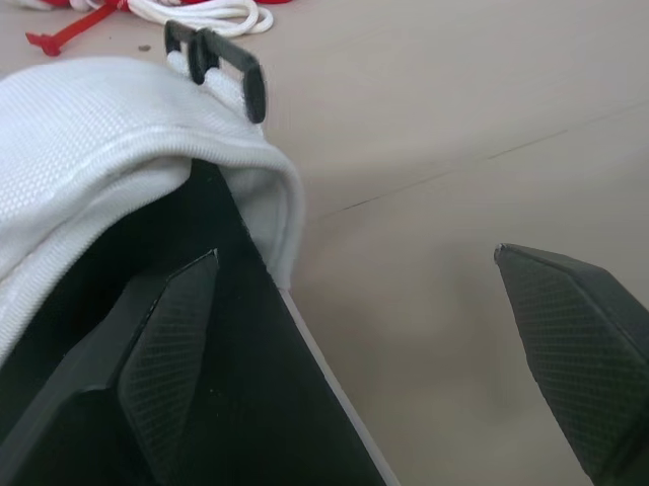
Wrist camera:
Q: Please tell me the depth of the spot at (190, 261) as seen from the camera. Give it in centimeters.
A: 8.5
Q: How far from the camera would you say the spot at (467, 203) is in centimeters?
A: 16.7
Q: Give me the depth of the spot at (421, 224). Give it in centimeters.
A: 16.0
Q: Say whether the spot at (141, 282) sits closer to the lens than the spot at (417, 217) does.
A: yes
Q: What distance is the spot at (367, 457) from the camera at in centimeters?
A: 9.3
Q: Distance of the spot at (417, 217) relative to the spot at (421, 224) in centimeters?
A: 0.4
